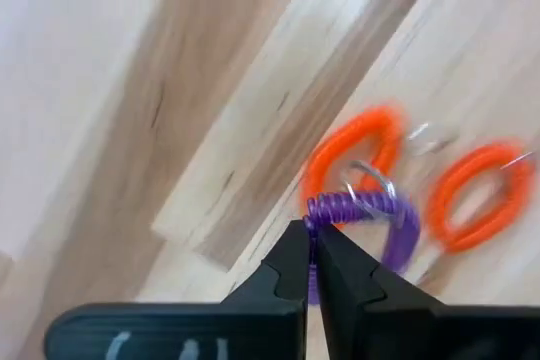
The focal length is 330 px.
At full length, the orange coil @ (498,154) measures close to 0.057 m.
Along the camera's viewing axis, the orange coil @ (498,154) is 0.149 m out.
